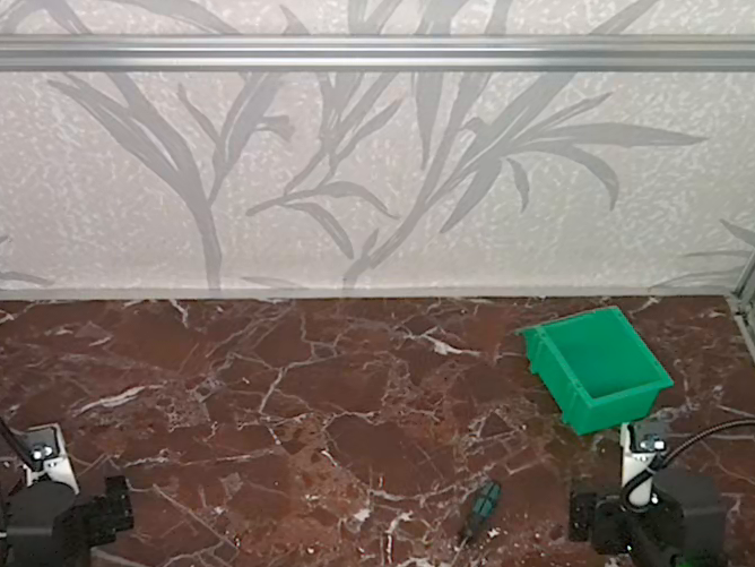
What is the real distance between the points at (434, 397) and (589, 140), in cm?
39.2
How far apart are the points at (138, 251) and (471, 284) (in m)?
0.504
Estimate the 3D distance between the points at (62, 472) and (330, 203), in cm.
54.0
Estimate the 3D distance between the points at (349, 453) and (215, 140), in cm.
43.9
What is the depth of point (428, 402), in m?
1.118
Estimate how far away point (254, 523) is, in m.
1.001
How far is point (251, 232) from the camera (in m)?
1.200
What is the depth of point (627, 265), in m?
1.259
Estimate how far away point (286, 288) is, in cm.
126.9
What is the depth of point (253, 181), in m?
1.134
